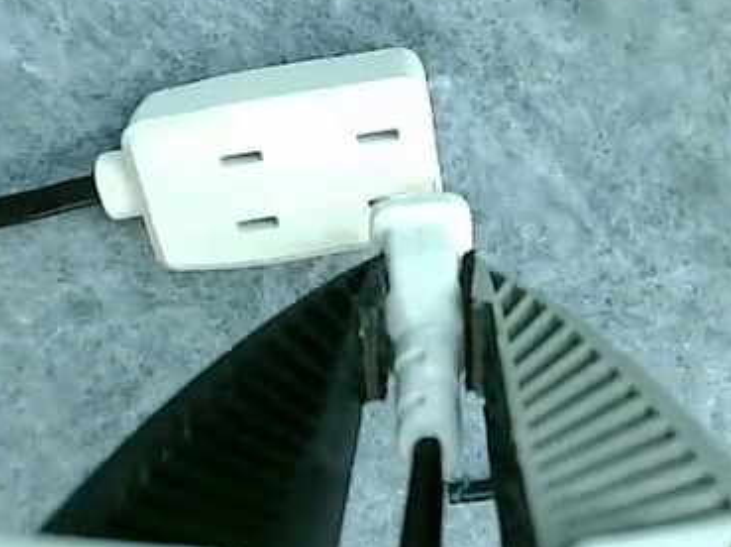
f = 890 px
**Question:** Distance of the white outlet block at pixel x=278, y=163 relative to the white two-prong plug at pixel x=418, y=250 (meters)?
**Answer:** From the white two-prong plug at pixel x=418, y=250 to the white outlet block at pixel x=278, y=163 it is 0.027m.

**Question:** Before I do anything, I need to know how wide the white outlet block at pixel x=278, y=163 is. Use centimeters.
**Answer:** Side to side, the width of the white outlet block at pixel x=278, y=163 is about 3.2cm.

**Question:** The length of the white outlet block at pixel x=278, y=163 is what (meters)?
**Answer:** At full length, the white outlet block at pixel x=278, y=163 measures close to 0.056m.

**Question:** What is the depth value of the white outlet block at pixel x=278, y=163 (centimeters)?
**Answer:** The white outlet block at pixel x=278, y=163 has a depth from the camera of 14.2cm.

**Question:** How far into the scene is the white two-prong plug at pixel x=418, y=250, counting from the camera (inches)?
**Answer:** Measured from the camera, the white two-prong plug at pixel x=418, y=250 is 5.3in away.

